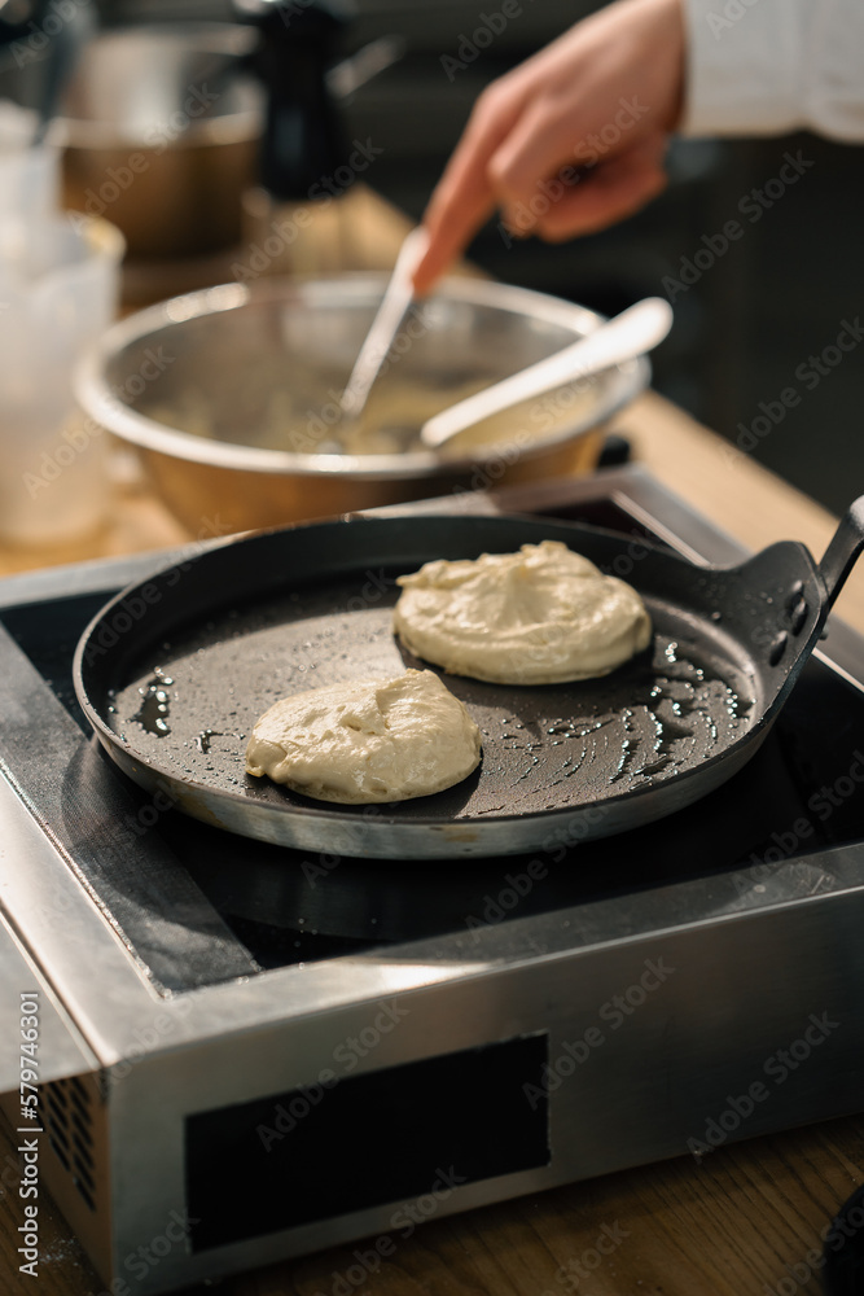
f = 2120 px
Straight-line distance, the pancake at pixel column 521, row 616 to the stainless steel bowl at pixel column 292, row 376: 13.7 inches.
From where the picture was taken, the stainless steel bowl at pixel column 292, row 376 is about 44.8 inches away.
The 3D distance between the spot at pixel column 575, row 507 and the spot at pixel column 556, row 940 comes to 11.8 inches.
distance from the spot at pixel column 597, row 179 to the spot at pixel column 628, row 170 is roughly 0.6 inches
